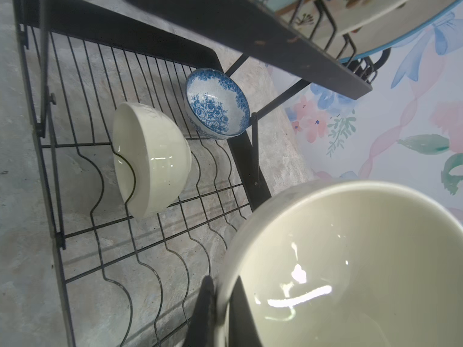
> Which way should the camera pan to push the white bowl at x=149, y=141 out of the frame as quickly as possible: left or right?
right
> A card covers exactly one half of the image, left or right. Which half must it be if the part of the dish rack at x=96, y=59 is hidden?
left
